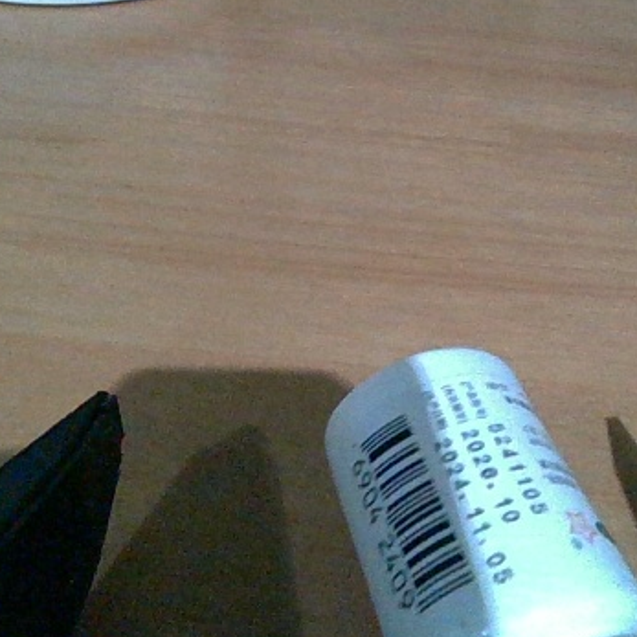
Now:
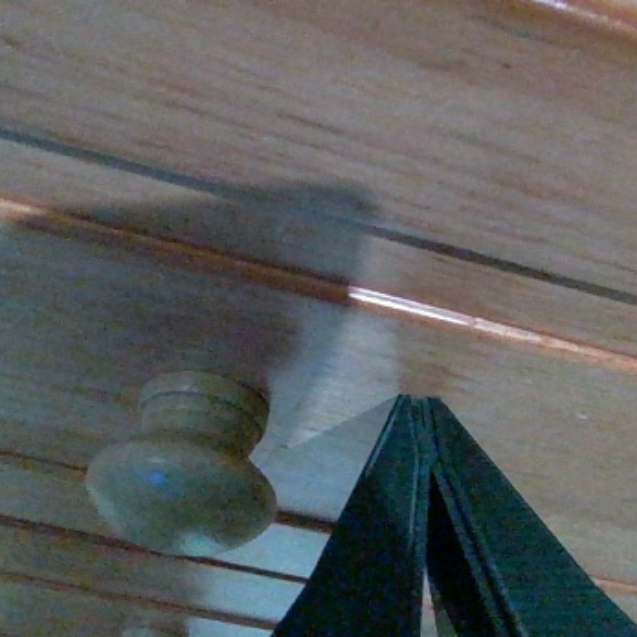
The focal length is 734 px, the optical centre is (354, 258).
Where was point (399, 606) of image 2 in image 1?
on the gripper
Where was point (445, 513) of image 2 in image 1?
on the gripper
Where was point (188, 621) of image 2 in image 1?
out of view
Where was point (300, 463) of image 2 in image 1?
out of view
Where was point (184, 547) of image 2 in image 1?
out of view
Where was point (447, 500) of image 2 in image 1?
on the gripper
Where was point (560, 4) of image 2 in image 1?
out of view
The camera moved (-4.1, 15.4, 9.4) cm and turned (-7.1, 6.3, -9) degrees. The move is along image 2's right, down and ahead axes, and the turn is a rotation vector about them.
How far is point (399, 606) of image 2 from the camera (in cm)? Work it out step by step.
Match in image 1: it moves with the camera, so can't triangulate
Depth by eye ≈ 6.3 cm
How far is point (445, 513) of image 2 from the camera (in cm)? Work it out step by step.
Match in image 1: it moves with the camera, so can't triangulate
Depth by eye ≈ 7.8 cm
